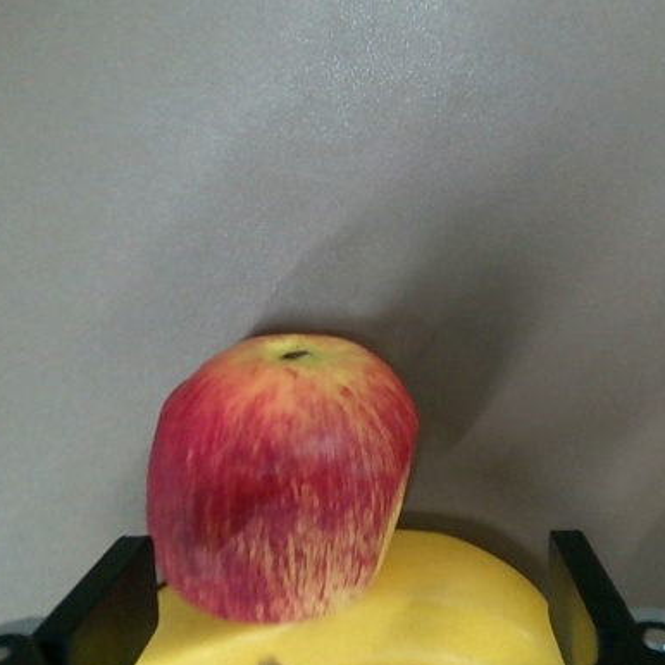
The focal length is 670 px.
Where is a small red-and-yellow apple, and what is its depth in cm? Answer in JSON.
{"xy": [283, 445], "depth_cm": 15.5}
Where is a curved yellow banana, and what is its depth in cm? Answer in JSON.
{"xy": [448, 615], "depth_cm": 19.3}
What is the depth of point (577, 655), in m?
0.125
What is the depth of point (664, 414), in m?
0.218
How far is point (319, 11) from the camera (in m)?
0.192
